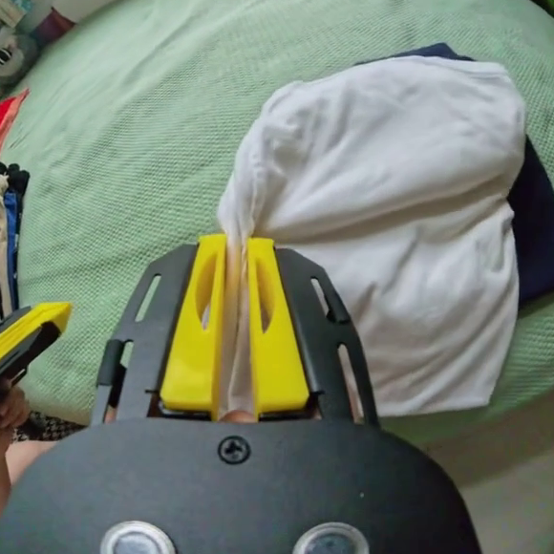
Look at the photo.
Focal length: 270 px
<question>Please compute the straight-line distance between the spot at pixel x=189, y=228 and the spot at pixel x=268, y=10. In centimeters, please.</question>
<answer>47.7</answer>
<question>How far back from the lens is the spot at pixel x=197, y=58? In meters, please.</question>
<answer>0.364</answer>
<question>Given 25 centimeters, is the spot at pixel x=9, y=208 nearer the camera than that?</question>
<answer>no</answer>
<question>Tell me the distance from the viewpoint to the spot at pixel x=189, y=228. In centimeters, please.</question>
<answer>29.3</answer>
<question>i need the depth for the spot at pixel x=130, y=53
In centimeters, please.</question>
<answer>44.2</answer>
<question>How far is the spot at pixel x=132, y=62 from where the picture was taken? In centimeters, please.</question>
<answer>42.4</answer>
